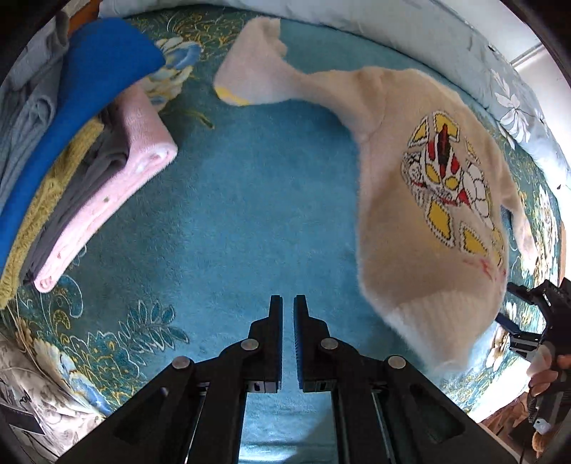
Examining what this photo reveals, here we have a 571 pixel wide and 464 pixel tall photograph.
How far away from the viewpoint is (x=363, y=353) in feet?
0.765

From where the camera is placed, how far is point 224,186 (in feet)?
0.733

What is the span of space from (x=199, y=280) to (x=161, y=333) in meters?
0.081

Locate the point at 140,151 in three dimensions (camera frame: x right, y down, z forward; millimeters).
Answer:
(-144, -94, 171)

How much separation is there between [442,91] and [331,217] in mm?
317

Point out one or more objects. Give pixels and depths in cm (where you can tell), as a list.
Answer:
- teal blanket (249,199): 22.6 cm
- cream sweater (410,214)

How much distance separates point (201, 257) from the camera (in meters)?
0.218

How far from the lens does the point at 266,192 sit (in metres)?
0.228

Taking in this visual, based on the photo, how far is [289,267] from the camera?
228mm

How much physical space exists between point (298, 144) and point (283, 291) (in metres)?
0.166

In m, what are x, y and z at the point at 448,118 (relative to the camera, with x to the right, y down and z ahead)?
(0.256, -0.199, 0.227)

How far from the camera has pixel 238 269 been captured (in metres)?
0.222

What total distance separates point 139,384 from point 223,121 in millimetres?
351

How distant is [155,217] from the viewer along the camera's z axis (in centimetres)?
21.3

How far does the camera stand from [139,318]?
0.670 feet
